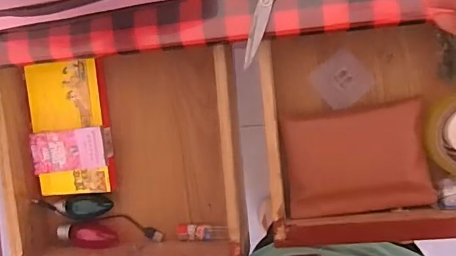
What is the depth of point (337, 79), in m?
0.559
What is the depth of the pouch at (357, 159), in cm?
54.1
